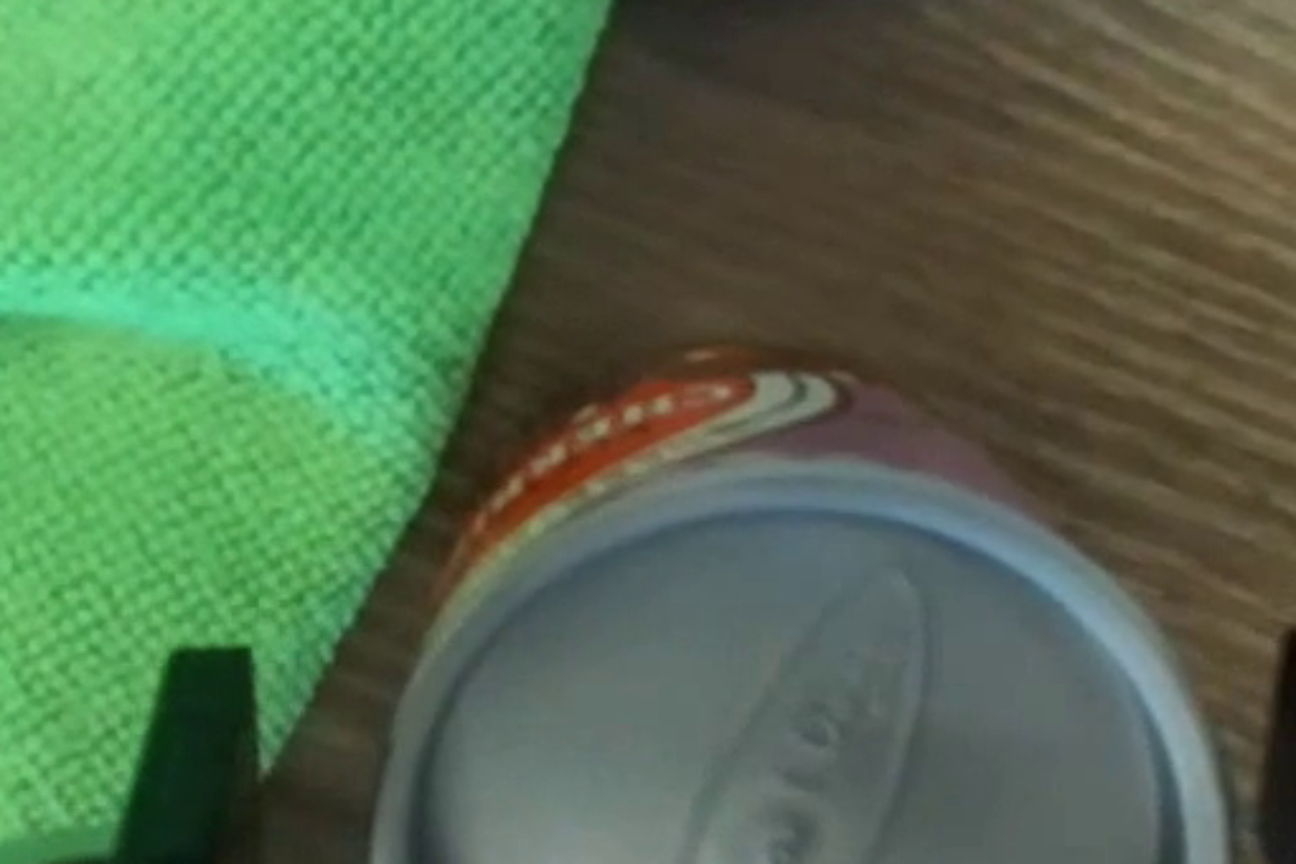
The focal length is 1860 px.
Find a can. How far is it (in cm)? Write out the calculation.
Pixel: (811, 827)
Edge pixels: (388, 756), (1197, 714)
Apparent size = √((1197 - 388)² + (756 - 714)²) = 810 px
Physical size ≈ 6.9 cm
Depth = focal length × physical size / apparent size = 1860 × 6.9 / 810 = 15.8 cm
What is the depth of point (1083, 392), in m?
0.199
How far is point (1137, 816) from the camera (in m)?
0.161
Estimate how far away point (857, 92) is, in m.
0.193
